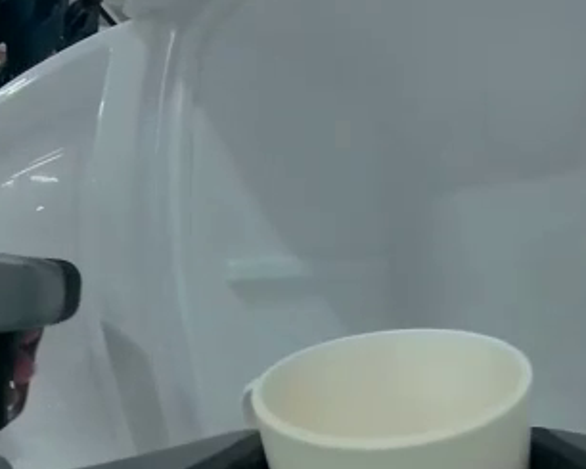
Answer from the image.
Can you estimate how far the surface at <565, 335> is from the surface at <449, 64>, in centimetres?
The distance is about 22.6 cm.
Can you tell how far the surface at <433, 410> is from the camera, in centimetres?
The camera is 7.6 cm from the surface at <433, 410>.
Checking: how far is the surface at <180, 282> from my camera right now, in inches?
That's 6.7 in.
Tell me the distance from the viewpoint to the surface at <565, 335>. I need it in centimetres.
It's 12.6 cm away.
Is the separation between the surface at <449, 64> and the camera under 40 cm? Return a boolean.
True
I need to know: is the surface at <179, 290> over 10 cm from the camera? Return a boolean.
True
